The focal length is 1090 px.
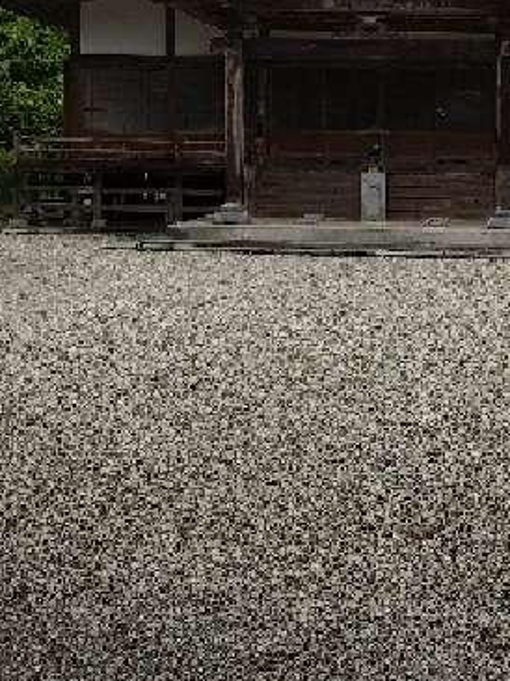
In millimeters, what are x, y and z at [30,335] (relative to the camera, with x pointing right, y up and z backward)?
(-1825, 63, -9265)

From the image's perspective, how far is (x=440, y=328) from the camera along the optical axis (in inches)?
368

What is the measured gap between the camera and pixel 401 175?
53.9 feet

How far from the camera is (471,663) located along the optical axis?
166 inches

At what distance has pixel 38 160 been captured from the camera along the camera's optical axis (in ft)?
56.1

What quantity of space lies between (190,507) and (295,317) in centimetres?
438

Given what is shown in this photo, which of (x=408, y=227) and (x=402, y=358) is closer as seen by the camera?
(x=402, y=358)

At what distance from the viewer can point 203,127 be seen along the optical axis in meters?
17.6

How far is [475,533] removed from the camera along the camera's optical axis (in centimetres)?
528

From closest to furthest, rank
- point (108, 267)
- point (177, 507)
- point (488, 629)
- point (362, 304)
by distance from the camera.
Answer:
point (488, 629) → point (177, 507) → point (362, 304) → point (108, 267)

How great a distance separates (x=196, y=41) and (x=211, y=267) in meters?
6.07

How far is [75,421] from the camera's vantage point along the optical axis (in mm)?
7004

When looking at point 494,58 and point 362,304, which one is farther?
point 494,58

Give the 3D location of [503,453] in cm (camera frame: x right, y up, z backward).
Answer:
(143, -65, -630)

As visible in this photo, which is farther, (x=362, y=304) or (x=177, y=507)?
(x=362, y=304)

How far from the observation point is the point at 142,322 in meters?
9.69

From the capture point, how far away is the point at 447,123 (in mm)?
16970

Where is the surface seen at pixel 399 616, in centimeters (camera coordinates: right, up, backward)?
(59, -111, -455)

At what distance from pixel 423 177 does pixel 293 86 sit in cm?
266

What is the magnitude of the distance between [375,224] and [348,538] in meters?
10.3

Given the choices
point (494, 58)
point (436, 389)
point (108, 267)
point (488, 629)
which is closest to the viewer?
point (488, 629)

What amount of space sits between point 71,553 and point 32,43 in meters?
24.4

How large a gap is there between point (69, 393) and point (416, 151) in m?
10.5
